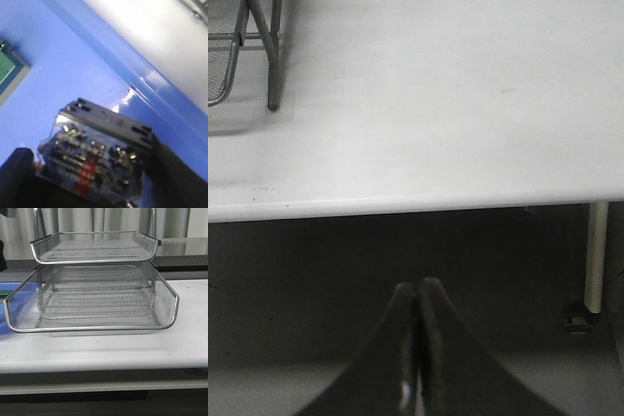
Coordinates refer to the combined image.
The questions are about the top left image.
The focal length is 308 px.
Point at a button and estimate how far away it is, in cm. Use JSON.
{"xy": [91, 160], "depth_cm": 10.8}
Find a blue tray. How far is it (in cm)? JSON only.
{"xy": [76, 52], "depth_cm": 26.6}
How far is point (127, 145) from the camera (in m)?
0.11
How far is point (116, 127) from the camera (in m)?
0.12
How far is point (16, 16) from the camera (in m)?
0.28
